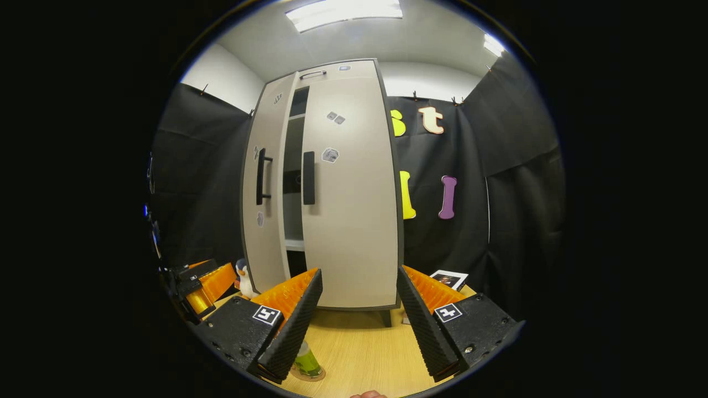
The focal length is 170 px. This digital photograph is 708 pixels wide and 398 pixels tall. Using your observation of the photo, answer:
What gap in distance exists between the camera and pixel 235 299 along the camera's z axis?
6.7cm

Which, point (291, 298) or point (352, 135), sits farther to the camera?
point (352, 135)

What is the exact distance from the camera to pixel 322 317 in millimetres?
480

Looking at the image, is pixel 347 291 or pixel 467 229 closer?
pixel 347 291

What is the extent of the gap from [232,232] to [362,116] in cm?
88.6

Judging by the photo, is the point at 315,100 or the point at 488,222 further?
the point at 488,222

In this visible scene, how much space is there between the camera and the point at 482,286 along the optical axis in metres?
0.810

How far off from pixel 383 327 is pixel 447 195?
82.9 cm

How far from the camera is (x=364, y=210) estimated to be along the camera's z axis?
366mm

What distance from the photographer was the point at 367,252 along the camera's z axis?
0.368m

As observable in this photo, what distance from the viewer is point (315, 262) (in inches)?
14.86

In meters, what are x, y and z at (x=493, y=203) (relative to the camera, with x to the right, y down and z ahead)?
(0.887, -0.067, 0.769)

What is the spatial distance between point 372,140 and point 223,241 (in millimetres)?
903

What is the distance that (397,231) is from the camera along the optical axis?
0.365 metres

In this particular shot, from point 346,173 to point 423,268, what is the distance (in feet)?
2.738

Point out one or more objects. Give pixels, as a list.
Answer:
- round coaster (312, 377)
- wooden table (359, 354)

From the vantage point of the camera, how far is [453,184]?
2.768 ft

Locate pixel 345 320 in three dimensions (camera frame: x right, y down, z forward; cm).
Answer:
(-3.0, 43.2, 46.6)
